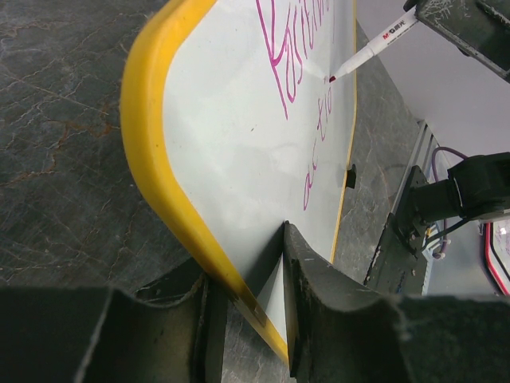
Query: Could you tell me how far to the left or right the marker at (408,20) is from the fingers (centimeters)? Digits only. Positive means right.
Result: +9.9
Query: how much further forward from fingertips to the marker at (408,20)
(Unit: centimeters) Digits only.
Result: 13.2
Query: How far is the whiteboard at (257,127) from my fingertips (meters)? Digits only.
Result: 0.059
